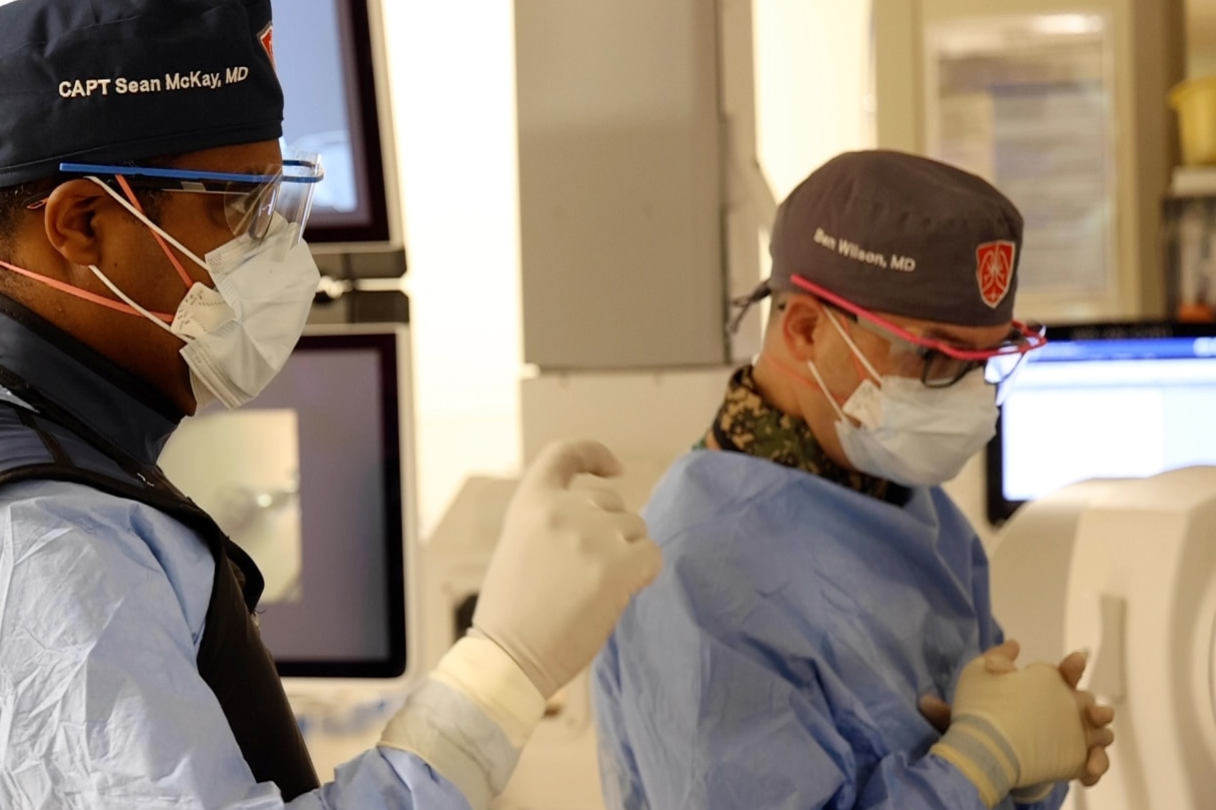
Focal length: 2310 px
(1) Is the white n95 respirator mask near (237, 308) at less than 0.8 m from the camera? Answer yes or no.
Solution: no
(2) How long would a straight line from the navy blue surgical cap near (96, 83) to the eyeglasses with red frame near (937, 350) be?
Solution: about 0.81 m
(3) Tell me the distance from the viewpoint to the white latex glove near (529, 620).
Solution: about 1.48 m
(4) Quick one: depth of the eyeglasses with red frame?
Solution: about 1.90 m
